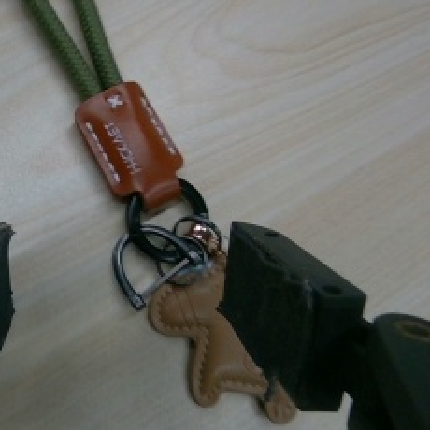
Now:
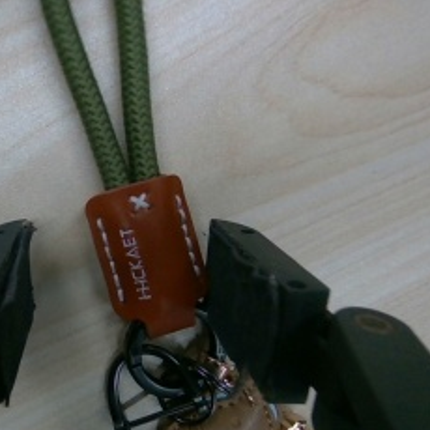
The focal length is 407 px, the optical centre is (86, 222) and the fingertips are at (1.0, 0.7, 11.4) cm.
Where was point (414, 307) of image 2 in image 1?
[349, 193]
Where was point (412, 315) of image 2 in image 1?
[347, 200]
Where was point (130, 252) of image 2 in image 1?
[116, 139]
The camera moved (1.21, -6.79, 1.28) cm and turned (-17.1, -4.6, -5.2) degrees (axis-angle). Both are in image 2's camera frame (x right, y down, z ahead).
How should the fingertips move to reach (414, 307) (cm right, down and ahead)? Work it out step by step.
Same point in image 1: (349, 193)
Lens distortion: small
With the camera's turn undone = (349, 193) rotated by (17.1, 4.6, 5.2) degrees = (424, 88)
Disparity in y = 88 - 307 = -219 px
Pixels from centre = 88 - 222 = -134 px
Depth = (focal length * move down - pixels from centre * move ahead) / disparity = (407 * (-6.79) - (-134) * 1.28) / (-219) = (-2763.53 - (-171.52)) / (-219) = -2592.01 / (-219) = 11.8 cm
Right of the camera = (x - centre x) * depth / focal length = (414 - 86) * 11.8 / 407 = 9.5 cm
Down from the camera = (y - centre y) * depth / focal length = (307 - 222) * 11.8 / 407 = 2.5 cm
Offset = (right, down, depth) - fingertips = (9.5, 2.5, 11.8) - (1.0, 0.7, 11.4) = (8.5, 1.8, 0.4) cm
Between the fingers? no
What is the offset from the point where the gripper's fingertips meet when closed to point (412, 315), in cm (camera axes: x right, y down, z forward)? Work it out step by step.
Same point in image 1: (347, 200)
Lens distortion: small
With the camera's turn undone = (347, 200) rotated by (17.1, 4.6, 5.2) degrees = (420, 96)
Disparity in y = 96 - 315 = -219 px
Pixels from centre = 96 - 222 = -126 px
Depth = (focal length * move down - pixels from centre * move ahead) / disparity = (407 * (-6.79) - (-126) * 1.28) / (-219) = (-2763.53 - (-161.28)) / (-219) = -2602.25 / (-219) = 11.9 cm
Right of the camera = (x - centre x) * depth / focal length = (412 - 86) * 11.9 / 407 = 9.5 cm
Down from the camera = (y - centre y) * depth / focal length = (315 - 222) * 11.9 / 407 = 2.7 cm
Offset = (right, down, depth) - fingertips = (9.5, 2.7, 11.9) - (1.0, 0.7, 11.4) = (8.5, 2.0, 0.5) cm
Between the fingers? no
